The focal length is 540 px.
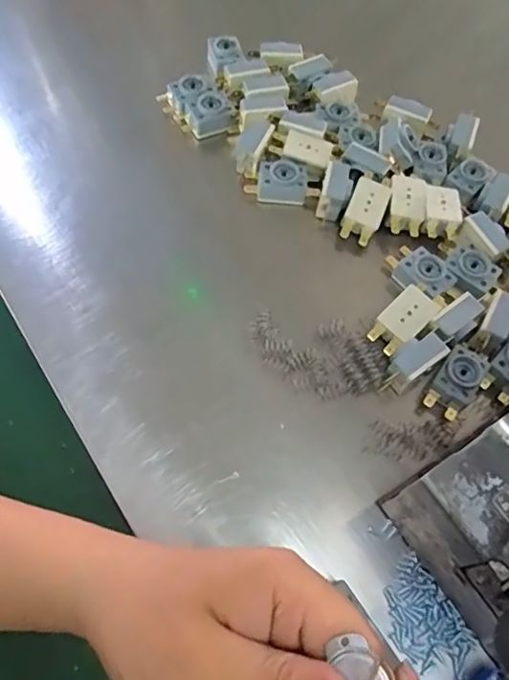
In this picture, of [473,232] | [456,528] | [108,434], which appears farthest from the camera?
[473,232]

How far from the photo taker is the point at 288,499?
1.064ft

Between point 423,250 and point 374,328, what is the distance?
7.6 cm

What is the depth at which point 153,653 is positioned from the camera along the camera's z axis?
0.199m

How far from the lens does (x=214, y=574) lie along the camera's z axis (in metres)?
0.211

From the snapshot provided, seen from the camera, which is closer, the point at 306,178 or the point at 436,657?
the point at 436,657

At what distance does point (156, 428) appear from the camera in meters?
0.338

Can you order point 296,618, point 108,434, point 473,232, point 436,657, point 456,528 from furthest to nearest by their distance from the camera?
point 473,232
point 108,434
point 436,657
point 456,528
point 296,618

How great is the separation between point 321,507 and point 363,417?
6.3 cm

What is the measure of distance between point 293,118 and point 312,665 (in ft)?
1.274

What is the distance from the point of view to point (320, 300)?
42.7 cm

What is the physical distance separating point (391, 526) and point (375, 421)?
0.064 m

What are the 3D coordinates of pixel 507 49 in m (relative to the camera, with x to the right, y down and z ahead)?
(0.255, -0.292, 0.543)

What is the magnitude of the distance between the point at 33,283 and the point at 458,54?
46.5cm

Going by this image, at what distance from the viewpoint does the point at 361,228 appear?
0.409 m

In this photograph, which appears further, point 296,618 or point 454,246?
point 454,246

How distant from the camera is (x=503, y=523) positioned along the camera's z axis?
0.810 ft

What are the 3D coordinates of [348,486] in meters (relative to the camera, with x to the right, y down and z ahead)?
(0.058, 0.089, 0.330)

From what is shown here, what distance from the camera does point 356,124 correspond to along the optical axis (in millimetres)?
455

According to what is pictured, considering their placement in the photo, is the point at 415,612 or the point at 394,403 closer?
the point at 415,612

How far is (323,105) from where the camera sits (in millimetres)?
460

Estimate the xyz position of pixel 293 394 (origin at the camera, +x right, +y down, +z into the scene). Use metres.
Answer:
(0.025, 0.035, 0.352)
